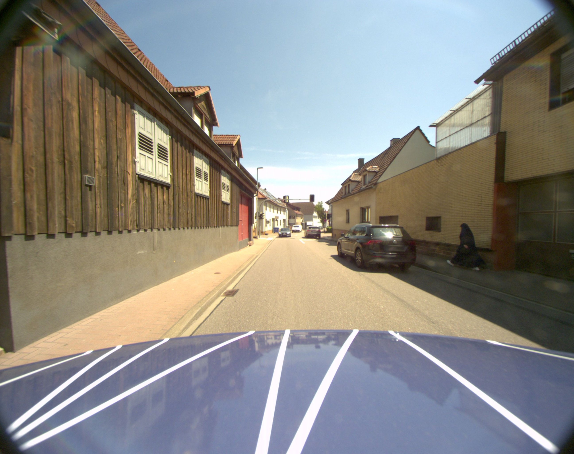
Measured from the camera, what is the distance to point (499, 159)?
6318 millimetres

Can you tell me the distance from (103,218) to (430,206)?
37.0ft

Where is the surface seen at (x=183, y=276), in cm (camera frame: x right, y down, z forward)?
(-308, 140, 594)

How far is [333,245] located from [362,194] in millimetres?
4954

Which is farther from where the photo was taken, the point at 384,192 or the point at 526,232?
the point at 384,192

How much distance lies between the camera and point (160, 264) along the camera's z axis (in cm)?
490

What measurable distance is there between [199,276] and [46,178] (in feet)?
13.9

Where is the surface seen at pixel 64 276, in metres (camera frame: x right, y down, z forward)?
(-3.13, 0.66, 2.82)

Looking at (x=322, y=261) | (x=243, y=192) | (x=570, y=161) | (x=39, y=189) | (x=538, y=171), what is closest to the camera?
(x=39, y=189)

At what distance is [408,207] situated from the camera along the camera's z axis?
35.9 feet

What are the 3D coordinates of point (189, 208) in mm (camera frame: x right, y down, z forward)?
(-3029, -649, 6154)

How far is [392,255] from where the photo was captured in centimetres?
578

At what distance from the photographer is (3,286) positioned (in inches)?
87.4

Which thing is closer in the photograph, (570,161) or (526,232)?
(570,161)

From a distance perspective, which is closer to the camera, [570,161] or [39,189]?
[39,189]

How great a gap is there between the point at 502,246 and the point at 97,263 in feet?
33.8

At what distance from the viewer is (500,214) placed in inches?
247

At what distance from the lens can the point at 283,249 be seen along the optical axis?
14.5 metres

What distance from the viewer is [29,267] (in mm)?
2439

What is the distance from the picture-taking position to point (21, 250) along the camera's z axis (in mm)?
2334

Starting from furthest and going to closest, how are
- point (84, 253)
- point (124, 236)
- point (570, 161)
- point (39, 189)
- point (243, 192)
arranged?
point (243, 192) > point (570, 161) > point (124, 236) > point (84, 253) > point (39, 189)

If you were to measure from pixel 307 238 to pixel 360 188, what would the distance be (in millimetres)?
9433

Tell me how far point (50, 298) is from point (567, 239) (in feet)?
34.9
